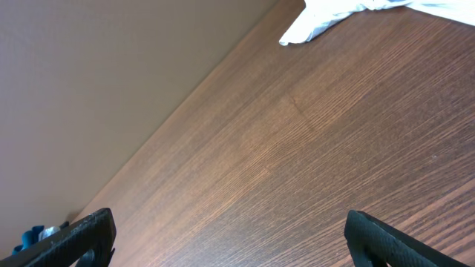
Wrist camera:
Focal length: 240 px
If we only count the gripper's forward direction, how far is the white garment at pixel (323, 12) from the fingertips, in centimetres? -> 34.6 centimetres more.
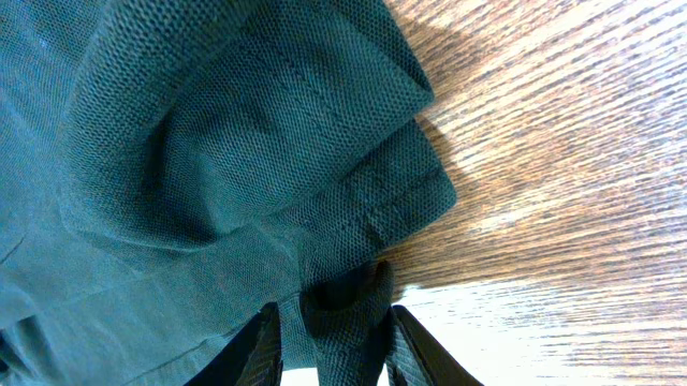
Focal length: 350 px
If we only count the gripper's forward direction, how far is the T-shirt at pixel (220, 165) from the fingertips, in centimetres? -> 1.2 centimetres more.
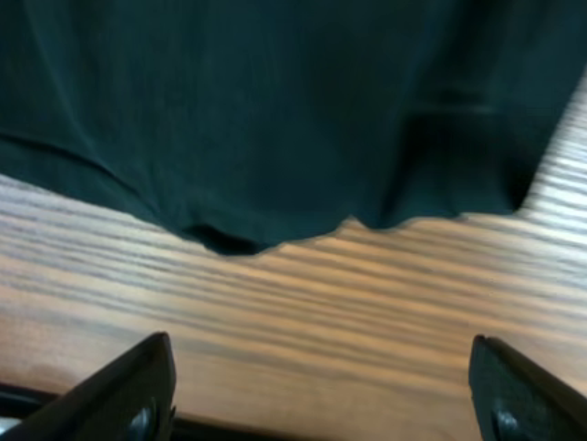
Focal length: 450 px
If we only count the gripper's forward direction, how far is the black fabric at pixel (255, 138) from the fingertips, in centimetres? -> 4.1 centimetres more.
